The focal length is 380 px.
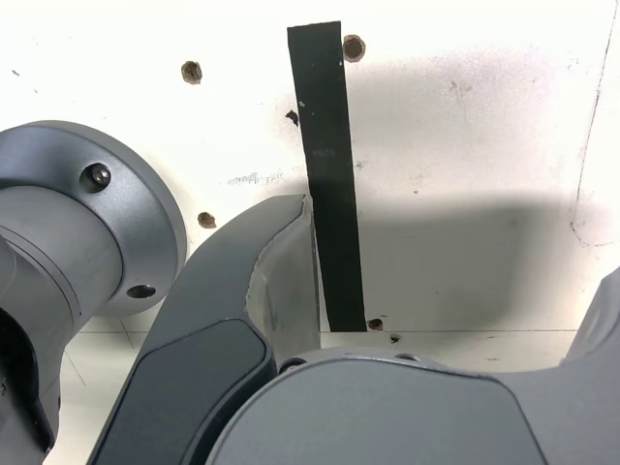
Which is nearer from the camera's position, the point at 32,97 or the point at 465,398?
the point at 465,398

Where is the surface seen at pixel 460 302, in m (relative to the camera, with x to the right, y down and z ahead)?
(0.078, 0.035, 0.190)

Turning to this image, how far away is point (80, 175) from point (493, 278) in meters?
0.195

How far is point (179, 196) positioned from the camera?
0.587ft

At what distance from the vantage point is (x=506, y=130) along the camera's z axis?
0.485ft

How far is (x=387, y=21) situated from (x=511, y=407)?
0.425 feet

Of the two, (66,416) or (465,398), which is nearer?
(465,398)

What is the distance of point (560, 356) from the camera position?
199 mm

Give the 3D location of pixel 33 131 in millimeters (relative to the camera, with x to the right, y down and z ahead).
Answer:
(-117, -43, 160)

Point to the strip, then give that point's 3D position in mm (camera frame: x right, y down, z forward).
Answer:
[329, 185], at (10, -21, 167)

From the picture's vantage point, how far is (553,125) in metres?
0.145

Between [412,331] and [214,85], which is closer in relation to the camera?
[214,85]

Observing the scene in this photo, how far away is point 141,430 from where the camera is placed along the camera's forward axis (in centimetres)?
6.0

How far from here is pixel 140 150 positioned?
0.170 m

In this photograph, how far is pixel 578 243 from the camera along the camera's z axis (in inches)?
6.59

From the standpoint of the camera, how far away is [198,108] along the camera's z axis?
0.157 m

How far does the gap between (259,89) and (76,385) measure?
243 mm

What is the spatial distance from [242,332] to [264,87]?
4.30 inches
